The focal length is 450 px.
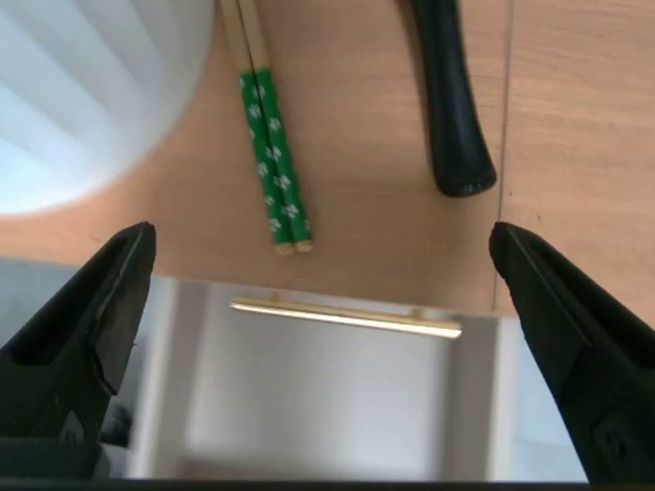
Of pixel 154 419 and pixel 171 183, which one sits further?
pixel 154 419

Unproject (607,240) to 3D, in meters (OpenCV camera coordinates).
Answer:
(0.113, -0.002, 0.189)

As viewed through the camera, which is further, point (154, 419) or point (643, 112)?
point (154, 419)

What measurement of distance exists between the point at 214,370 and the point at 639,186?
1.643 ft

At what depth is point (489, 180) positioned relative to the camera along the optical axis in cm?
18.5

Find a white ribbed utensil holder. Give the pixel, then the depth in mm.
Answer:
(8, 94), 119 mm

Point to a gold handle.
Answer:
(344, 317)

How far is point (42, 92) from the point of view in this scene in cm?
12.6

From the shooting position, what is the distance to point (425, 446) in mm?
574

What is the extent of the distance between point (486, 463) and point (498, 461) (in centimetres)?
1.3

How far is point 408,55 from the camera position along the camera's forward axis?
20.0cm

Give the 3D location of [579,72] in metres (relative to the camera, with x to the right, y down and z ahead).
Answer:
(0.110, -0.076, 0.205)

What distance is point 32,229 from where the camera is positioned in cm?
18.6

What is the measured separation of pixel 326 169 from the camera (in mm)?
193

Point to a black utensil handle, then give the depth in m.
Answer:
(446, 94), 0.184 m

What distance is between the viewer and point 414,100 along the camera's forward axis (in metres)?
0.197

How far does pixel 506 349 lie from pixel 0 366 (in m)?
0.445

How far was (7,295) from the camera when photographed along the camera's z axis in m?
0.943

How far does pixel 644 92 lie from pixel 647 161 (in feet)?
0.105
